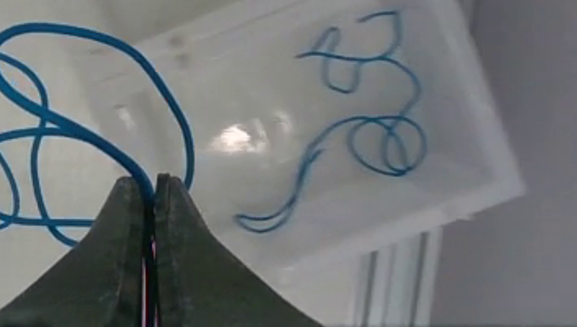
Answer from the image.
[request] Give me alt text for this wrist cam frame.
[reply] A dark gripper holds a looping cable above a pale tray with more cable lying in it.
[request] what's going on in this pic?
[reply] Two dark gripper fingers are pinching a looped cord, with another tangled length of cord lying in a whitish tray below.
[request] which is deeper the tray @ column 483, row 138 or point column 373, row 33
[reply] point column 373, row 33
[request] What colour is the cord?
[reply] Blue
